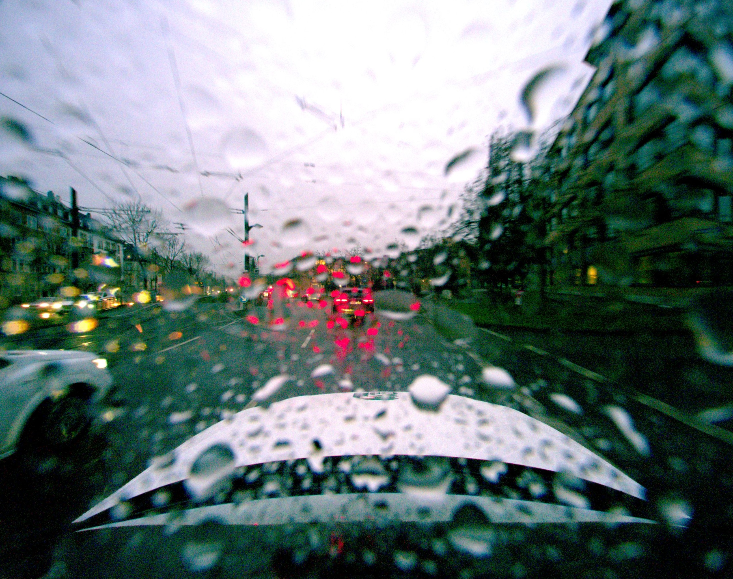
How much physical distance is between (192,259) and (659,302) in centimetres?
6180

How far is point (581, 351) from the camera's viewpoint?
596 cm

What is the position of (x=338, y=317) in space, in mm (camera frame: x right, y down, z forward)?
(-1369, 1216, 11444)

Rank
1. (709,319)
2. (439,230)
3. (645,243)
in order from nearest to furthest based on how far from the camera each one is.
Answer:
1. (709,319)
2. (645,243)
3. (439,230)

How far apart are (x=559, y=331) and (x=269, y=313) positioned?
1682 centimetres

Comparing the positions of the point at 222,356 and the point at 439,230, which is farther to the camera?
the point at 439,230

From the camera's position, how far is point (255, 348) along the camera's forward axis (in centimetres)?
1875

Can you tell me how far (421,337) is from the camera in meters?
8.10

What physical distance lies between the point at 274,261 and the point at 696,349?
1963 cm

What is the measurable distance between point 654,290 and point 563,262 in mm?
17529

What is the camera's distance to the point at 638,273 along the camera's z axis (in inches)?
704

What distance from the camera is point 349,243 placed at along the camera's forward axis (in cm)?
3834

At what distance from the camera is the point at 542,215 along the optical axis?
13.0m

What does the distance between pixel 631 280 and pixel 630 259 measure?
1.36 m

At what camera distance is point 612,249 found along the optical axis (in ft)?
68.7

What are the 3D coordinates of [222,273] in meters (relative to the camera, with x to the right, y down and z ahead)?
(-9.92, -0.96, 18.25)

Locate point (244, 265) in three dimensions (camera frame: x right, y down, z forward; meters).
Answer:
(-8.70, -1.49, 18.80)

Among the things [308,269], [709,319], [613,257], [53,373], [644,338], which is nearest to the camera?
[53,373]

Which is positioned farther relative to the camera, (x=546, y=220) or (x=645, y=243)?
(x=645, y=243)

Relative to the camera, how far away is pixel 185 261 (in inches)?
2002

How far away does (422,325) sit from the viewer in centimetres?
1115

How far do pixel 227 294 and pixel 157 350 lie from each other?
12134 millimetres

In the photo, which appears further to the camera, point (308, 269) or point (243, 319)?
point (308, 269)
